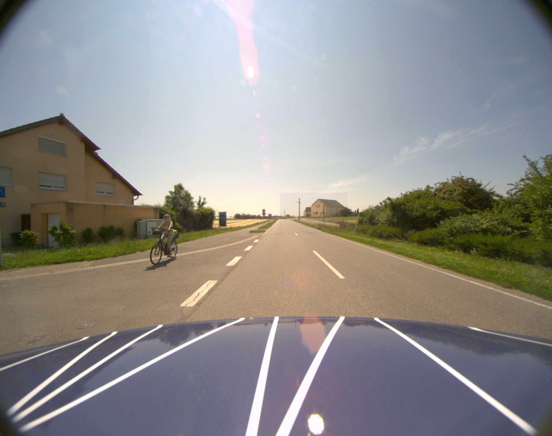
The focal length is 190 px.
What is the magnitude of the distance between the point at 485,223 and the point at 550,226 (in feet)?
6.42

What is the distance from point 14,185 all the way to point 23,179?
0.67 metres

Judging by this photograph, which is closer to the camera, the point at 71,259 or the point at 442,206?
the point at 71,259

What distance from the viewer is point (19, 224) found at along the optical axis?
44.1 feet

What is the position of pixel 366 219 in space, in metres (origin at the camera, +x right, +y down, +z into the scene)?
(8.35, -0.08, 18.08)

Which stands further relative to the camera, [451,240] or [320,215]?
[320,215]

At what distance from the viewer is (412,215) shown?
1110 cm

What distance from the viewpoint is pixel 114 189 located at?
64.0 ft

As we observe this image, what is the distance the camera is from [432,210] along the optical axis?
11074mm

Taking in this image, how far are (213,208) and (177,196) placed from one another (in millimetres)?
5956

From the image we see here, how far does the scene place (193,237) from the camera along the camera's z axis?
14.8 meters

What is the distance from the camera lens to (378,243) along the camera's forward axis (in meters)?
11.0

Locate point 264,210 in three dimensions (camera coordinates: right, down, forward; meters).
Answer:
(-2.33, -1.87, 35.78)

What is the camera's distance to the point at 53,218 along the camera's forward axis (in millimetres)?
11976

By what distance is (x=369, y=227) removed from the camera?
15.6 meters

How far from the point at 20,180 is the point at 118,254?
482 inches

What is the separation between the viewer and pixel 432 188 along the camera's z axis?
552 inches

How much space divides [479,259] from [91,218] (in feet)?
61.6

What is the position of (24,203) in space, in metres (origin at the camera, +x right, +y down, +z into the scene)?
(-17.78, -1.15, 13.65)

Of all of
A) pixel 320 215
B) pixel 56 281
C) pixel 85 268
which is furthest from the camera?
pixel 320 215

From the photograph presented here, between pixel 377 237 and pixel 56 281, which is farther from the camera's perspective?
pixel 377 237

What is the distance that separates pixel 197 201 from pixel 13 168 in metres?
16.0

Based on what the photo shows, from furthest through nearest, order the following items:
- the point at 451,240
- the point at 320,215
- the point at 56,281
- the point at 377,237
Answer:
the point at 320,215
the point at 377,237
the point at 451,240
the point at 56,281
